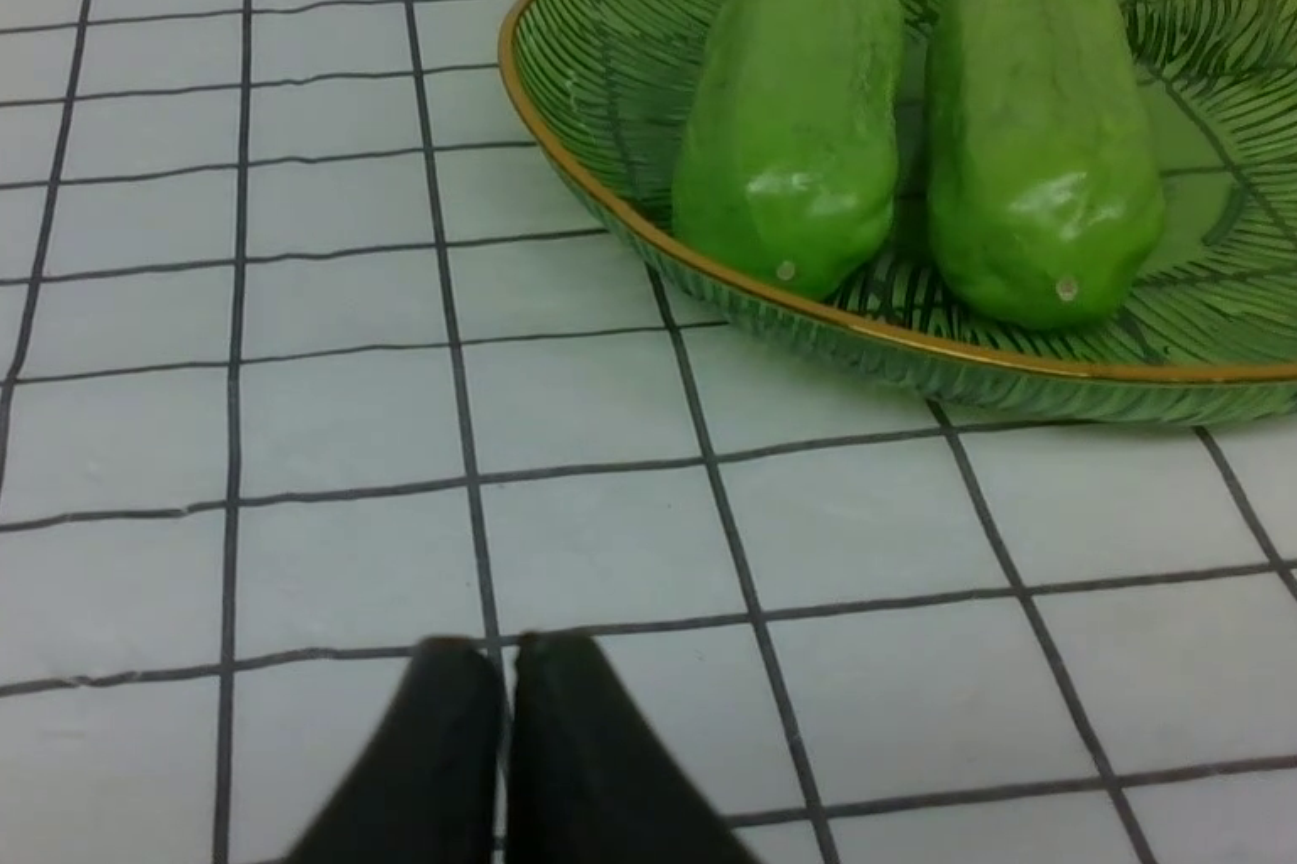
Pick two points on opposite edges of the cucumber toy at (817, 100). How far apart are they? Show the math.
Actual span ≈ 4.4 cm
Edge pixels: (701, 72), (895, 120)
Apparent span = √((895 − 701)² + (120 − 72)²) = 200 px
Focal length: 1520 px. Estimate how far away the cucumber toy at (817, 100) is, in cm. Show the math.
Depth = focal length × actual span / apparent span = 1520 × 4.4 / 200 = 33.4 cm
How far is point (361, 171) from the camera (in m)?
0.384
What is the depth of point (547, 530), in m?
0.292
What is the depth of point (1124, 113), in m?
0.309
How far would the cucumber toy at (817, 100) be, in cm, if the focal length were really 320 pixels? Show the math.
Depth = focal length × actual span / apparent span = 320 × 4.4 / 200 = 7.0 cm
